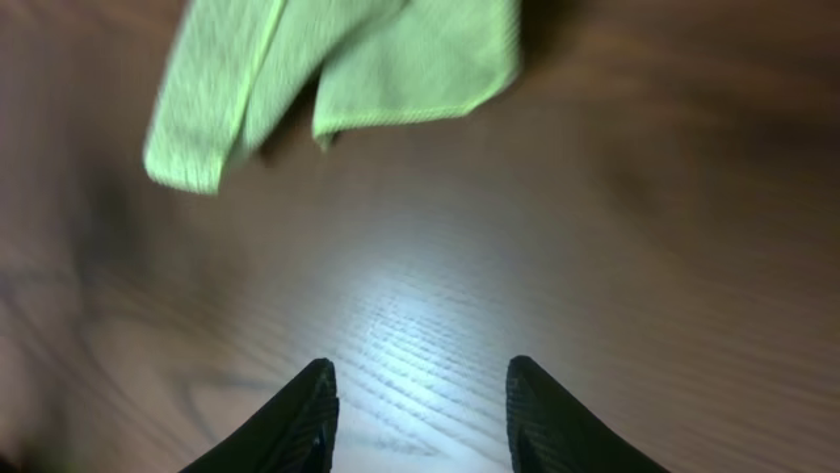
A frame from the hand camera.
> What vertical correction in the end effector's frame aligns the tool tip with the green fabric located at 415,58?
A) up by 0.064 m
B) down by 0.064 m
A)
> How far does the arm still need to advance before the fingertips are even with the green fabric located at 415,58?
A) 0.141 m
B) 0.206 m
A)
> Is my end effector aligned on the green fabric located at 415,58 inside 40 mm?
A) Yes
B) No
B)
